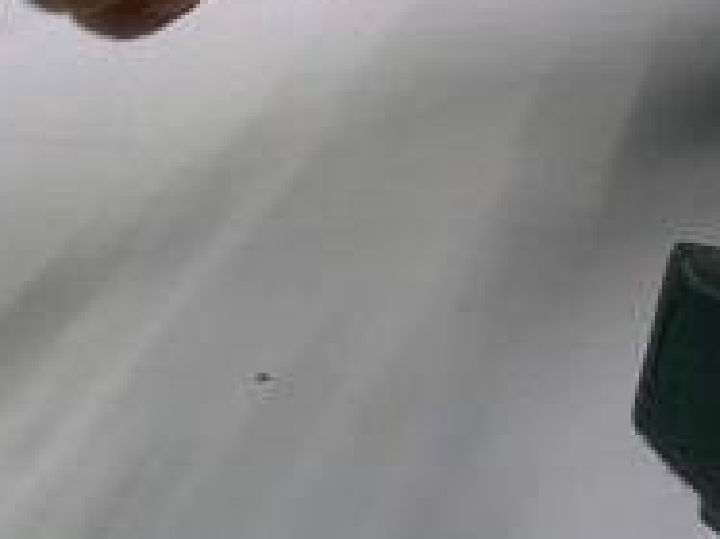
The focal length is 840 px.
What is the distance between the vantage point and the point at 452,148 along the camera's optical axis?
0.910ft

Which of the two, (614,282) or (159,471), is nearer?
(159,471)

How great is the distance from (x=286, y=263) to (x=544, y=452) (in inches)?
3.33

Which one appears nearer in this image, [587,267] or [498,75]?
[587,267]

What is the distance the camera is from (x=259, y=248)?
0.24 m

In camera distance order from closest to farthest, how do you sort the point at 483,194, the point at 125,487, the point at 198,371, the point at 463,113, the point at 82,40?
the point at 125,487 < the point at 198,371 < the point at 483,194 < the point at 463,113 < the point at 82,40

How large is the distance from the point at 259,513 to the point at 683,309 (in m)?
0.11

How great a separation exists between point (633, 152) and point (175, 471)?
17.8cm

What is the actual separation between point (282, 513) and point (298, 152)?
0.13 metres

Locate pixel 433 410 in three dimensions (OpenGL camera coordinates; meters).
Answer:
(0.016, -0.033, -0.197)

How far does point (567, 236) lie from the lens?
0.25 meters

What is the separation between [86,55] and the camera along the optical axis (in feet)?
1.04

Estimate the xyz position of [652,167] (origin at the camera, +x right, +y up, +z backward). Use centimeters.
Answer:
(8.6, 3.0, -27.2)

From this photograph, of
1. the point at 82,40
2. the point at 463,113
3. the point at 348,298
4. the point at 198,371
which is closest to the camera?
the point at 198,371

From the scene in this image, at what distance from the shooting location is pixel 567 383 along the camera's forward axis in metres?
0.20

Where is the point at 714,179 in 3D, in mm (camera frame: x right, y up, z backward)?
(102, 26, -268)

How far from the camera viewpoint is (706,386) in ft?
0.29

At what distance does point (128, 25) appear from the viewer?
0.17 m

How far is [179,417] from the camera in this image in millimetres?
191

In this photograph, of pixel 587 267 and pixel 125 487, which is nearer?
pixel 125 487

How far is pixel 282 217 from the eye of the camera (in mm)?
248

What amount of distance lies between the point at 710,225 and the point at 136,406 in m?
0.17

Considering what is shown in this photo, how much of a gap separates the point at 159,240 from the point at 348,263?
5.5 cm
